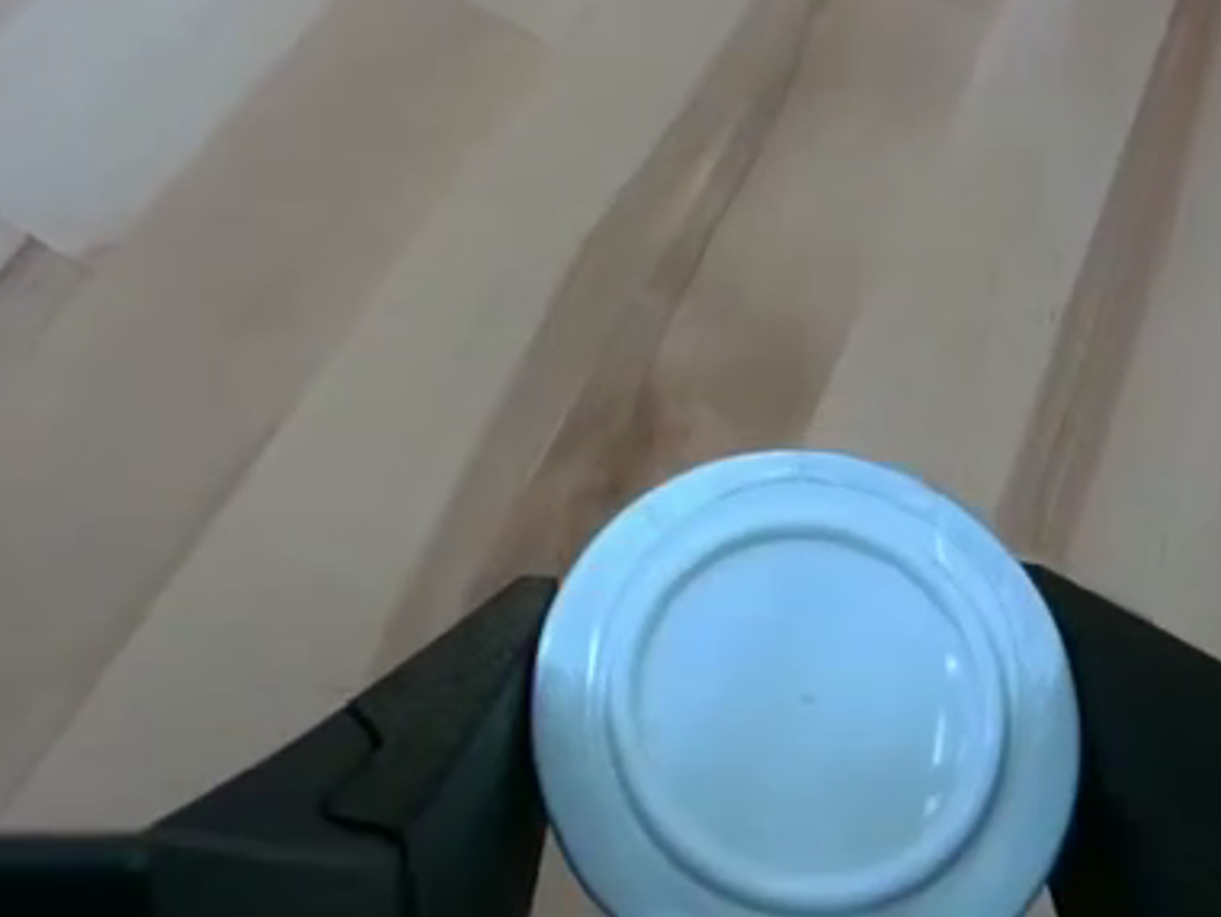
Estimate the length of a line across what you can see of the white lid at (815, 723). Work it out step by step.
Physical span ≈ 4.4 cm
Edge pixels: (536, 723), (1075, 723)
Span in pixels = 1075 - 536 = 539 px
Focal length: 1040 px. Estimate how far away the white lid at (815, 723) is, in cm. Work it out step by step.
Depth = focal length * physical span / span in pixels = 1040 * 4.4 / 539 = 8.5 cm
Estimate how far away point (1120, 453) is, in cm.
23.2
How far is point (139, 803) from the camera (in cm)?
16.2
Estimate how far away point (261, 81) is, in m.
0.21
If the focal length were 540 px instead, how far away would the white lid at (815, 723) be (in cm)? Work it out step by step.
Depth = focal length * physical span / span in pixels = 540 * 4.4 / 539 = 4.4 cm
